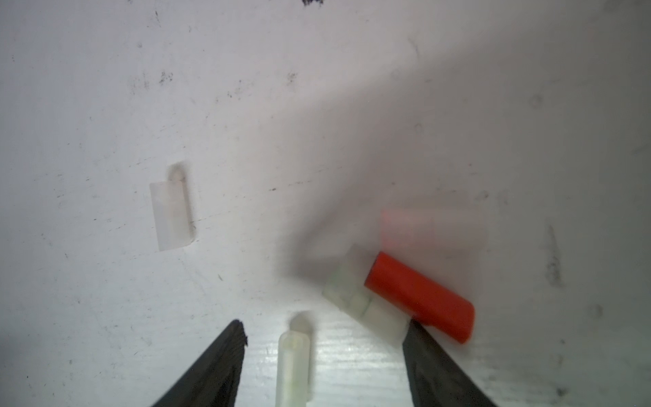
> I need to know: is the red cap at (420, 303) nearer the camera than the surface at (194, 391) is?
Nope.
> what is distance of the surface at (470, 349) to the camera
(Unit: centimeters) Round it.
Approximately 9 centimeters.
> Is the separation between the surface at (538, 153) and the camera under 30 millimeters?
Nope.
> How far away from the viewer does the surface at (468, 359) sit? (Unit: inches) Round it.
Approximately 4 inches.
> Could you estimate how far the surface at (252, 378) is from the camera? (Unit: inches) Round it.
Approximately 5 inches.
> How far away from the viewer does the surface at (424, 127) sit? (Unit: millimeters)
Approximately 95 millimeters.
